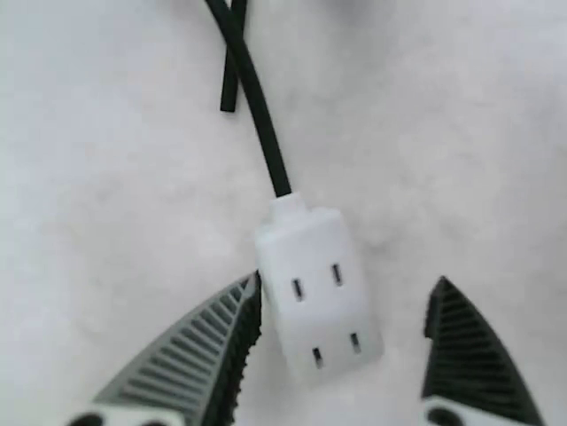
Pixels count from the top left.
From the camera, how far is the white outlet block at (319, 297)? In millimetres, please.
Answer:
123mm
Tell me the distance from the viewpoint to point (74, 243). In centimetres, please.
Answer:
14.9cm
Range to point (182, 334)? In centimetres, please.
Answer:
10.0cm
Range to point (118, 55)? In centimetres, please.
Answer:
12.7cm
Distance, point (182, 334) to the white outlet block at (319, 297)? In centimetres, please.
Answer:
4.3cm
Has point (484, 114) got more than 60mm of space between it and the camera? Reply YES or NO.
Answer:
YES
